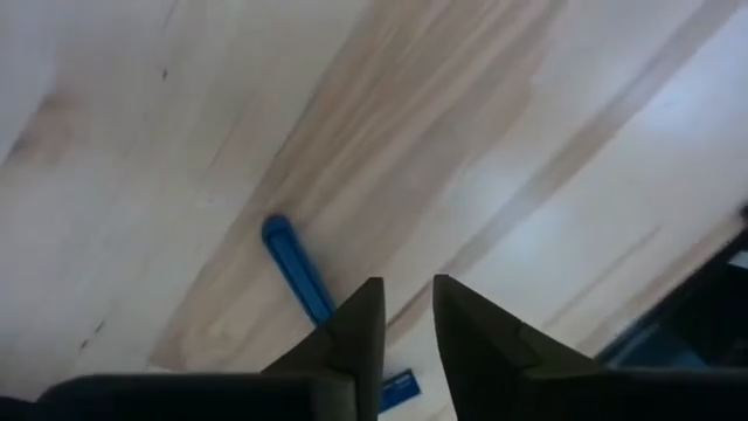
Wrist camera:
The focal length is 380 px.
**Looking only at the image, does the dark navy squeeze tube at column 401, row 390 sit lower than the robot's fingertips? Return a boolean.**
true

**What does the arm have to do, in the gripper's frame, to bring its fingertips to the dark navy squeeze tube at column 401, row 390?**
0.002 m right, then 0.095 m down, then 0.054 m forward

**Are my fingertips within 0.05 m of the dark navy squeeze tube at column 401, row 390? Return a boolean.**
false

